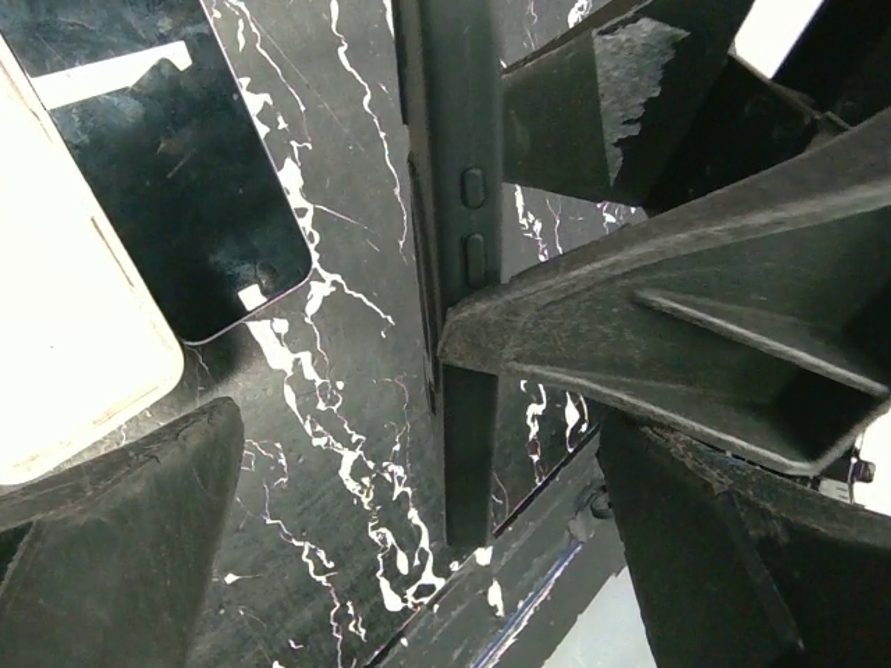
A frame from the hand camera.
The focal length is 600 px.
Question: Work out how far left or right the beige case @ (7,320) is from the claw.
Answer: That's 14 centimetres to the left.

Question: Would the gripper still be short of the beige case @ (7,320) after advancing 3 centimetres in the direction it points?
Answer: yes

